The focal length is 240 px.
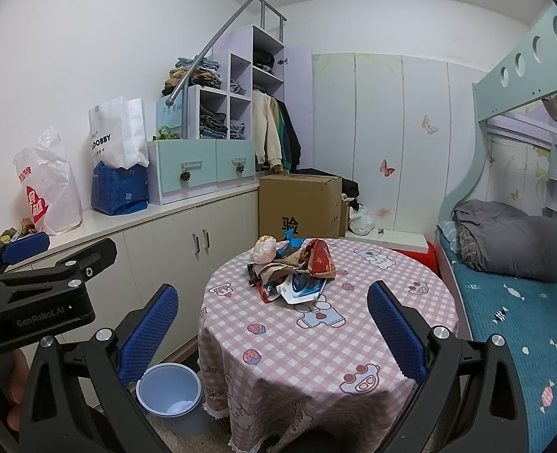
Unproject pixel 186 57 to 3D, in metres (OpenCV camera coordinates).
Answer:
(-0.622, -1.146, 1.209)

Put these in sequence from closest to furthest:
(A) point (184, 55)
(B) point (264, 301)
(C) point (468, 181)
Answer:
(B) point (264, 301), (A) point (184, 55), (C) point (468, 181)

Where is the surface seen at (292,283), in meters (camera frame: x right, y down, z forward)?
(0.028, 0.114, 0.466)

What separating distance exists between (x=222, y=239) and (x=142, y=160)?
1.922 feet

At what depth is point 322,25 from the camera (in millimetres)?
1516

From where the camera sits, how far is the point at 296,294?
0.456 m

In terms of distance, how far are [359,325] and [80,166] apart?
1.302 meters

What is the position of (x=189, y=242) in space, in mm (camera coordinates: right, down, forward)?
(-403, 77, 1018)

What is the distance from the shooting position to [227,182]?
4.395 ft

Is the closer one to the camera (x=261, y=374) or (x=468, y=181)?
(x=261, y=374)

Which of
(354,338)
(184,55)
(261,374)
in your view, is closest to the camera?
(261,374)

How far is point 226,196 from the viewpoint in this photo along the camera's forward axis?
120.4 cm

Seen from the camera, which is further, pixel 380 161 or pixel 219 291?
pixel 380 161

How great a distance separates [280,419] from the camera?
12.52 inches

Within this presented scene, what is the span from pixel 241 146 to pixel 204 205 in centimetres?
51.0

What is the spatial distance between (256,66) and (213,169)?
3.316 feet

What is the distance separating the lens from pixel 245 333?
1.187ft

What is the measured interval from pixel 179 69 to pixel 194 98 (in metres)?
0.291

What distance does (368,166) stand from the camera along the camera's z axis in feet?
5.755

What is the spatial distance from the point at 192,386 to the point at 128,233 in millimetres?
627

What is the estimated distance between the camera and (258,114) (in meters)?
1.464

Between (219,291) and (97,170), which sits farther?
(97,170)

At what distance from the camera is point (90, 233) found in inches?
23.81
